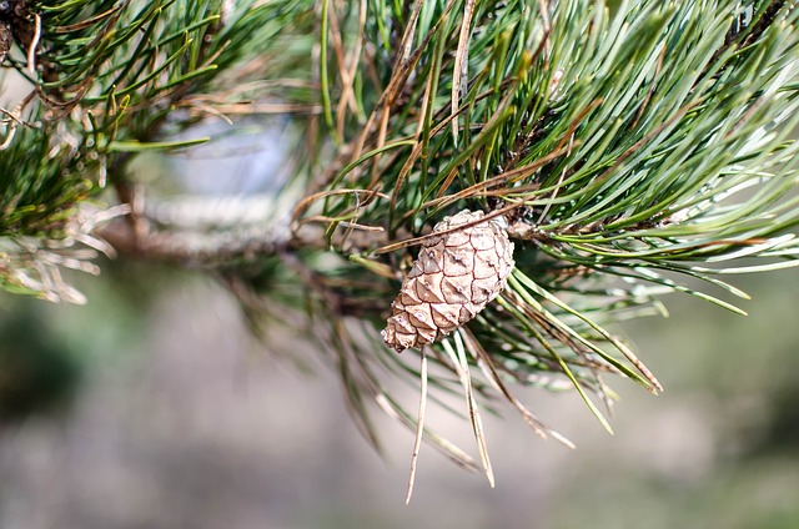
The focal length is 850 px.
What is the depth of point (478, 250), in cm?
23.3
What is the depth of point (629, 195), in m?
0.231
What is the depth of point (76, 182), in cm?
28.8
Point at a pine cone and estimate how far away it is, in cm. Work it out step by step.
Position in the image: (450, 281)
Endpoints: (392, 347), (498, 225)
Apparent span = sqrt((498 - 392)^2 + (347 - 225)^2) = 162 px
Real span: about 4.5 cm
Distance = focal length * real span / apparent span = 850 * 4.5 / 162 = 23.6 cm
